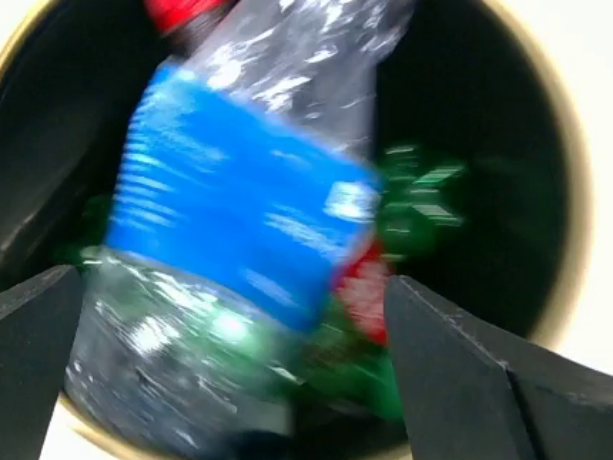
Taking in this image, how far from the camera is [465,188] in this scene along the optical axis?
273mm

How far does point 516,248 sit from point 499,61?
0.243 ft

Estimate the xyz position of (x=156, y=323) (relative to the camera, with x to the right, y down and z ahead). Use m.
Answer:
(-0.052, 0.032, 0.188)

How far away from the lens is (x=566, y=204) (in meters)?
0.203

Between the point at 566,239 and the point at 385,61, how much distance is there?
0.122 meters

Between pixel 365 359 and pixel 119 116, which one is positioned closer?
pixel 365 359

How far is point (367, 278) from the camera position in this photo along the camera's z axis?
10.37 inches

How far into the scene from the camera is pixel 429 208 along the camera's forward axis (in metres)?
0.286

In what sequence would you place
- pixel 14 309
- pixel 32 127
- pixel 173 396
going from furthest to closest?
1. pixel 32 127
2. pixel 173 396
3. pixel 14 309

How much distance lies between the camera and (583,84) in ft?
1.784

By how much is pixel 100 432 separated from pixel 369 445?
8.4 cm

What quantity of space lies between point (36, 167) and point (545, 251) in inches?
8.03

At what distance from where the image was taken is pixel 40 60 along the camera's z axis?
213 millimetres

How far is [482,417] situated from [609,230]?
0.466 m

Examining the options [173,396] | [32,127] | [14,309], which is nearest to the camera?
[14,309]

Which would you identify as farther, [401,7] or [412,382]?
[401,7]

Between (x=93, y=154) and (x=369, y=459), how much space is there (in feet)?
0.616

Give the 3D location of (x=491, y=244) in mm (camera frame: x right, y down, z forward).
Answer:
(80, 6, 253)

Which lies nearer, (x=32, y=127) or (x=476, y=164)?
(x=32, y=127)

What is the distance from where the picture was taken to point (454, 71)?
0.246m

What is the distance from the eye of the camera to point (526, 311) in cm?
20.6

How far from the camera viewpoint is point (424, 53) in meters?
0.254

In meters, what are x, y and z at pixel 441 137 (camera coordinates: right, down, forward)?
(0.064, -0.044, 0.273)
